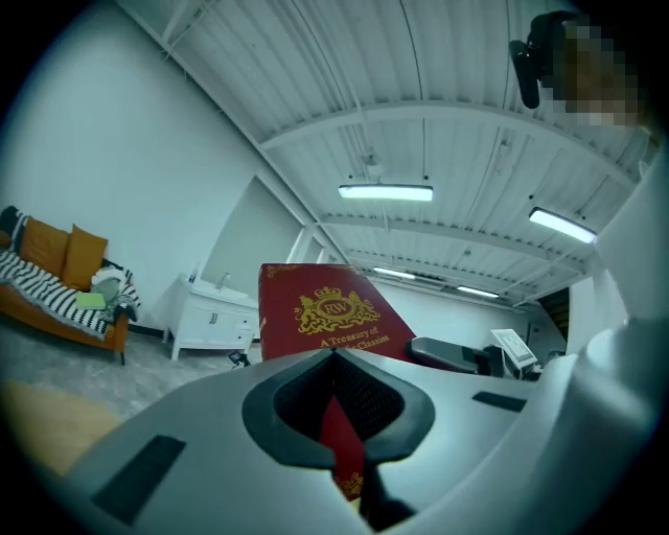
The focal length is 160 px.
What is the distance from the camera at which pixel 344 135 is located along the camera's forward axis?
158.2 centimetres

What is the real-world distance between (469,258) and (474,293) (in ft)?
5.18

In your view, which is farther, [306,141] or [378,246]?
[378,246]

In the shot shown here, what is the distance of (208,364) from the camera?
54.02 inches

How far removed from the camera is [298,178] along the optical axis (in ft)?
8.25

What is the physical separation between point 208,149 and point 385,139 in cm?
216.5

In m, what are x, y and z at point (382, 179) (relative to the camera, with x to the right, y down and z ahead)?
(0.708, -1.319, 2.114)

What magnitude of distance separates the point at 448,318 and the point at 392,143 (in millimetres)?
4889

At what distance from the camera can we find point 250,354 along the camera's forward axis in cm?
224.3

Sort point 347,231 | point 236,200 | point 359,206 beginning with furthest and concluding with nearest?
1. point 347,231
2. point 359,206
3. point 236,200

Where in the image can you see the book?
[324,312]

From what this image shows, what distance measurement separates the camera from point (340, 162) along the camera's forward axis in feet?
6.56

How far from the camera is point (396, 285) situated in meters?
5.16

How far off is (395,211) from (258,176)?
243.2 centimetres

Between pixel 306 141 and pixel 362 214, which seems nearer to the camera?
pixel 306 141

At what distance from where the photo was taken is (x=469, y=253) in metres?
3.14

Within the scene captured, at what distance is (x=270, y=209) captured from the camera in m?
2.55

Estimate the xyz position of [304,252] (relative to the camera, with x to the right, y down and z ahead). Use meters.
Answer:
(-0.659, -0.351, 3.492)
